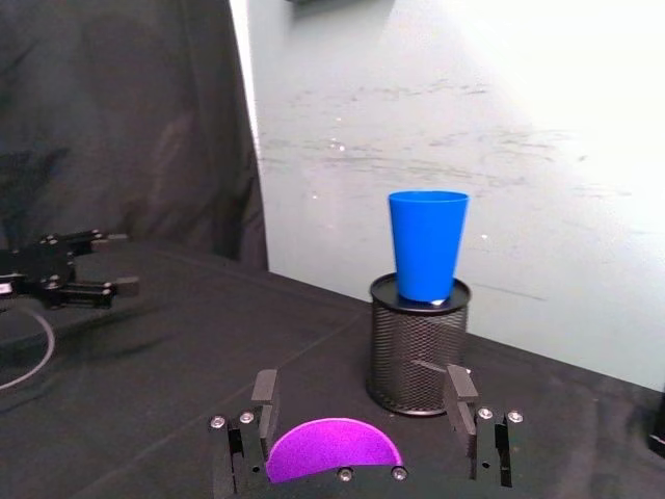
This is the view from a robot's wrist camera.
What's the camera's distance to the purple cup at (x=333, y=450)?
~22 cm
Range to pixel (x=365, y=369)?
~41 cm
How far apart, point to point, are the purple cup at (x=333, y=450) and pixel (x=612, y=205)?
~55 cm
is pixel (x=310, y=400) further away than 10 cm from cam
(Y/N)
Y
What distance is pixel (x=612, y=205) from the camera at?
~57 cm
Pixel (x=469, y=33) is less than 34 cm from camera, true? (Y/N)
N
